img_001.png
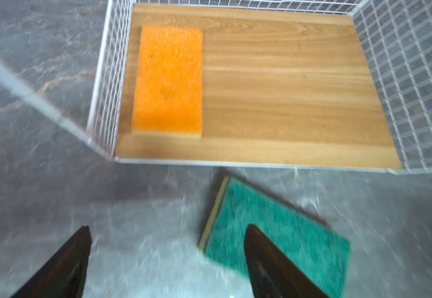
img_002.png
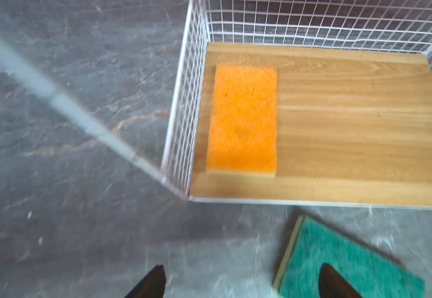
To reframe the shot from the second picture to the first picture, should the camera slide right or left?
right
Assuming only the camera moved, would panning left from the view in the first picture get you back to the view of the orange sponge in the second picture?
yes
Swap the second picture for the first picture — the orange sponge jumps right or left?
left
